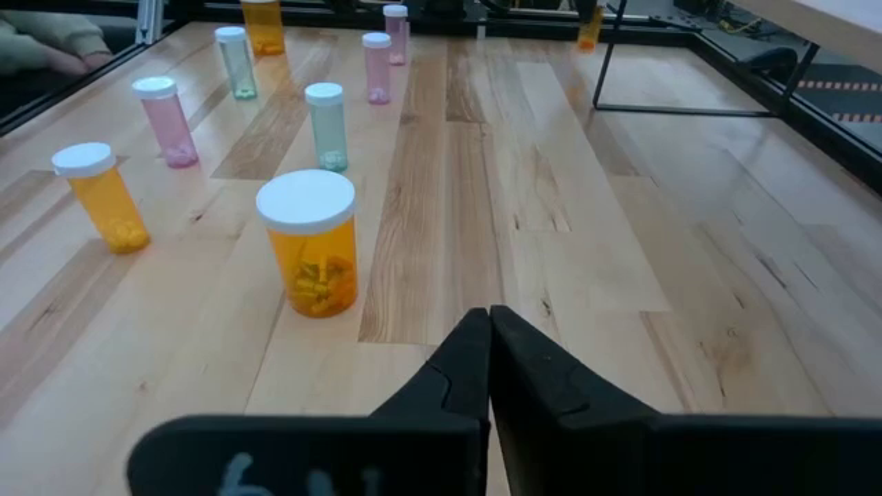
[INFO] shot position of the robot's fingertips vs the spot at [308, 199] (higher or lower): lower
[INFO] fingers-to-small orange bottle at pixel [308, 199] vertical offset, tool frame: up by 0.5 cm
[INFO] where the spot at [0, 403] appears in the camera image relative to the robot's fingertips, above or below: below
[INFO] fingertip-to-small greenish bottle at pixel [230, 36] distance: 41.5 cm
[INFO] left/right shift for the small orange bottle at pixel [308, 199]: left by 7.5 cm
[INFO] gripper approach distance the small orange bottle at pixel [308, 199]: 10.5 cm
